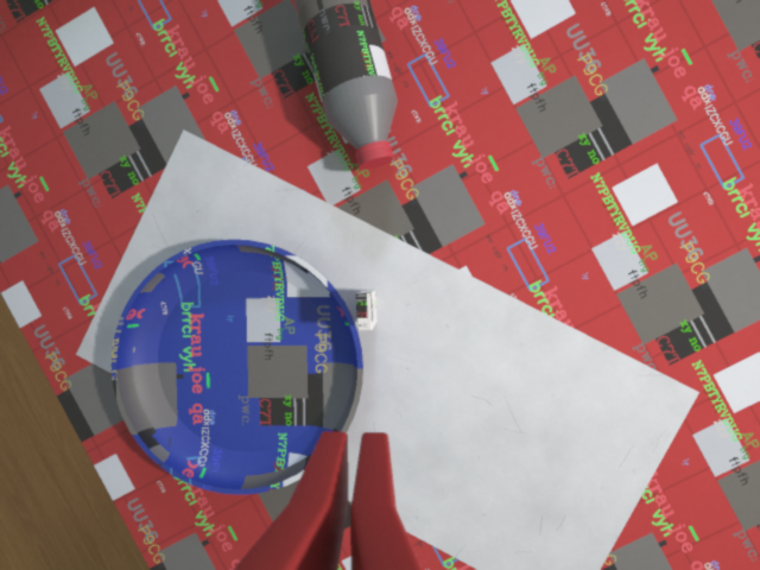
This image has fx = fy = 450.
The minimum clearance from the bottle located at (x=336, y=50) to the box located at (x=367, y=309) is 0.104 m.
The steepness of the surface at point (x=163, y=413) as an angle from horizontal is 30°.
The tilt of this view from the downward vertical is 4°.
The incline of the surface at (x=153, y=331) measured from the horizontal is 29°.
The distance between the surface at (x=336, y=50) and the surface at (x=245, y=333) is 0.251 m.
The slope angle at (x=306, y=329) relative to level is 0°.
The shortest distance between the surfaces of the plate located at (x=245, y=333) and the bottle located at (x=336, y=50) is 0.090 m.
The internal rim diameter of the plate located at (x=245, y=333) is 0.212 m.
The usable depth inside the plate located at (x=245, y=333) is 0.026 m.
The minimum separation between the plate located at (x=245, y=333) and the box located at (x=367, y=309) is 0.005 m.
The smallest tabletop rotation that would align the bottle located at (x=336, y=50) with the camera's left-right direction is 74°.
